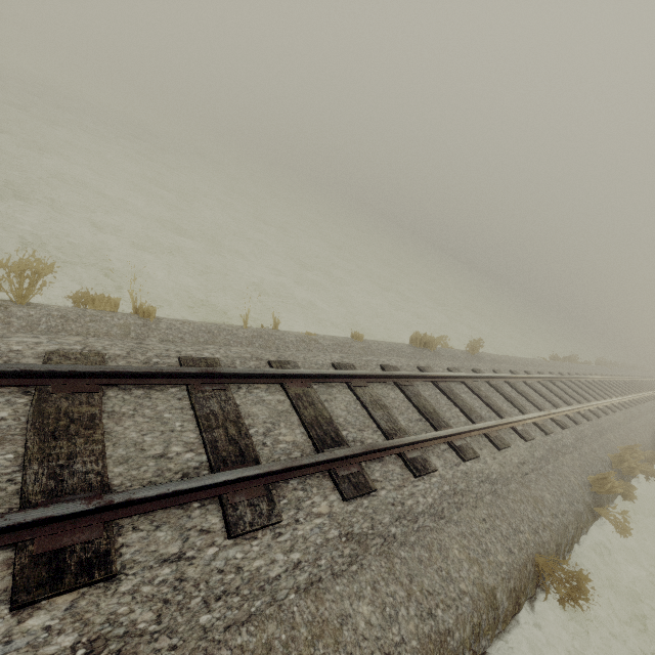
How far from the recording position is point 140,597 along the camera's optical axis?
7.71 feet

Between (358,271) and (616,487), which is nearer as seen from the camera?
(616,487)

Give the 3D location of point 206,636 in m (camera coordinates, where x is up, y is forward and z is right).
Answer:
(-2.29, 2.43, -0.90)

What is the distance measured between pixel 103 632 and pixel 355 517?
2.39 metres

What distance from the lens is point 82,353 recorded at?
3.83 metres

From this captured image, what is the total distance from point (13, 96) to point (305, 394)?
2183 centimetres

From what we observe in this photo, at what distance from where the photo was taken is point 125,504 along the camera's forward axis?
2.61m

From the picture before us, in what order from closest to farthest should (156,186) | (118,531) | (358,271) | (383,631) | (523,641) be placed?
(118,531), (383,631), (523,641), (156,186), (358,271)

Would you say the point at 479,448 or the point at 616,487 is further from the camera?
the point at 616,487

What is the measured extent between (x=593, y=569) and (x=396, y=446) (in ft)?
18.7

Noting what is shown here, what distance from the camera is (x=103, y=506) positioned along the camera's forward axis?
251 centimetres

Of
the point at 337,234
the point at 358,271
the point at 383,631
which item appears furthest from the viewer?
the point at 337,234

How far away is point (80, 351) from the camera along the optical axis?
3.92m

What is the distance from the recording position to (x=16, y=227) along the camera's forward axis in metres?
7.37

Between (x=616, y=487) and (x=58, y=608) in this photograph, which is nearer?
(x=58, y=608)

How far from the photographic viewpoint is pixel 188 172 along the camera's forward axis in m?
20.1

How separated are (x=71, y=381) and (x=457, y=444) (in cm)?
581

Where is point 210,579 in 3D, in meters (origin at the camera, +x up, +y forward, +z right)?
(-2.03, 2.63, -0.94)

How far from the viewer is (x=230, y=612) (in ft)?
8.48

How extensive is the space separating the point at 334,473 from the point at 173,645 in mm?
2136

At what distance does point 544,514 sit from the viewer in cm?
575
